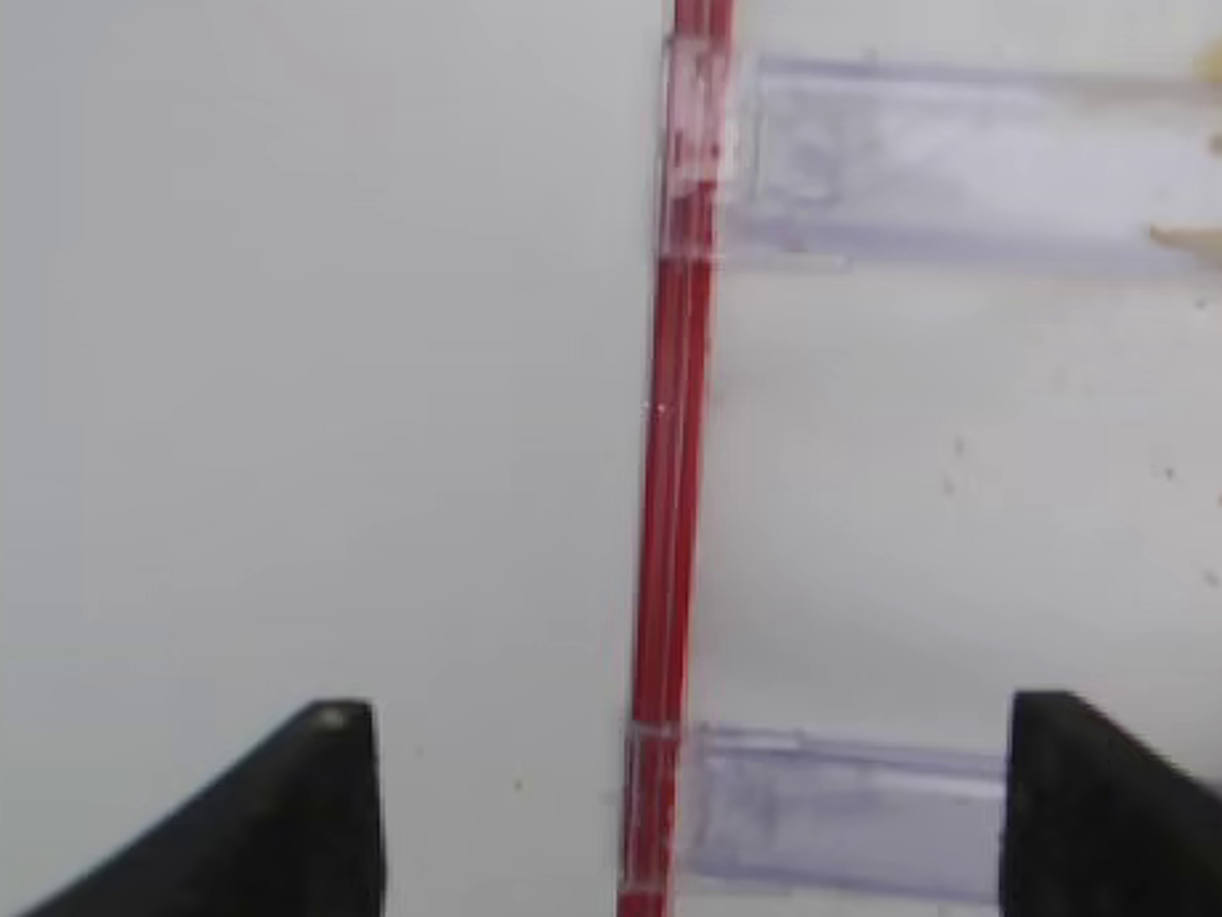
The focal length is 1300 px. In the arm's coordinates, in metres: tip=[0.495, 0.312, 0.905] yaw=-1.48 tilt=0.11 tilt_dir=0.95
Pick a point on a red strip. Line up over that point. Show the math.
Red strip: pixel (710, 11)
Where the gripper would land: (740, 421)
Offset right in the picture ≈ -0.006 m
Offset up in the picture ≈ 0.074 m
Picture right, in the arm's axes = (cos(yaw), sin(yaw)) = (cos(-1.48), sin(-1.48)) = (0.091, -0.996)
Picture up, in the arm's axes = (-sin(yaw), cos(yaw)) = (0.996, 0.091)
Move = offset right × picture right + offset up × picture up = -0.006 × (0.091, -0.996) + 0.074 × (0.996, 0.091) = (0.073, 0.013) m
Target = tip + move = (0.495, 0.312) + (0.073, 0.013) = (0.568, 0.325) m
Distance to move = √(0.073² + 0.013²) = 0.074 m
Lined up before the move (within 0.02 m)? 0.074 ≥ 0.02, so no
